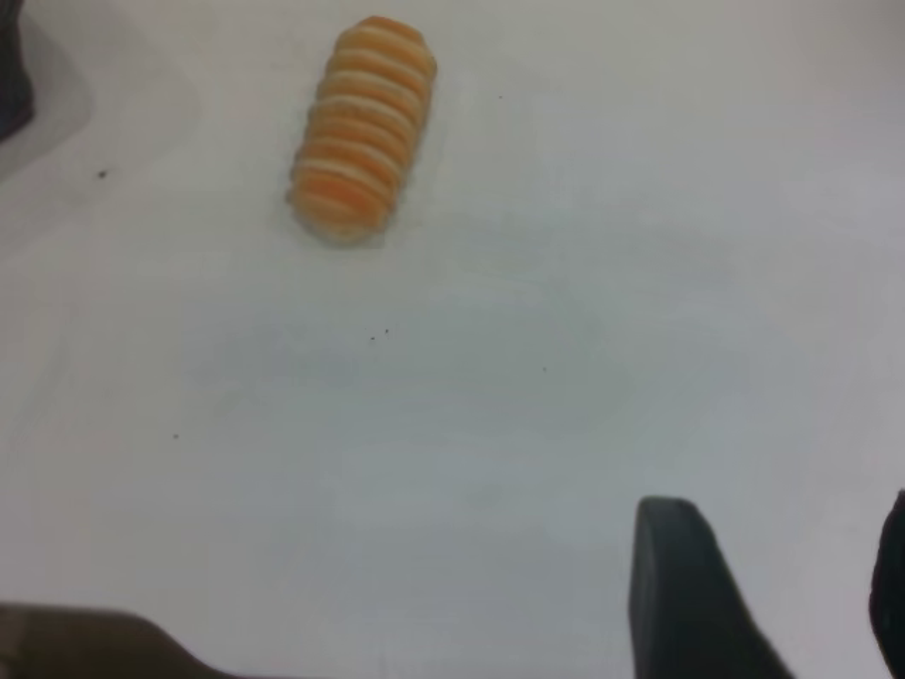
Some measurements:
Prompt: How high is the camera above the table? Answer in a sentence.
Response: The camera is at 42.1 centimeters.

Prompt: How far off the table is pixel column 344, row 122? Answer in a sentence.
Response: Its height is 4.2 centimeters.

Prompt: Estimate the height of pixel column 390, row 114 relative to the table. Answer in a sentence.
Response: Its height is 3.9 centimeters.

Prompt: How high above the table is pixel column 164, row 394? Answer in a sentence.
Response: It's 0.0 centimeters up.

